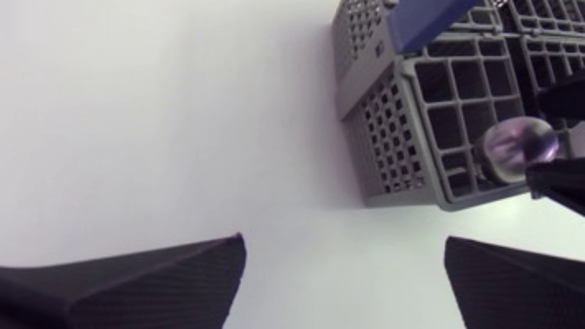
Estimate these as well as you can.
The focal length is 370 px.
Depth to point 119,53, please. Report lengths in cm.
It's 25.1cm away.

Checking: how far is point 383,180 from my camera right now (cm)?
Point 383,180 sits about 19.4cm away.

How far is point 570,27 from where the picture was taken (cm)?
About 15.4cm from the camera.

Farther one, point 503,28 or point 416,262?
Point 416,262, I'd say.

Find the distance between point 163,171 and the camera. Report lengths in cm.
24.3cm from the camera.

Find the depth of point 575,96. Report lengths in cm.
The camera is 12.3cm from point 575,96.

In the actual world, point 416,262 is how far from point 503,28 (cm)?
17.0cm

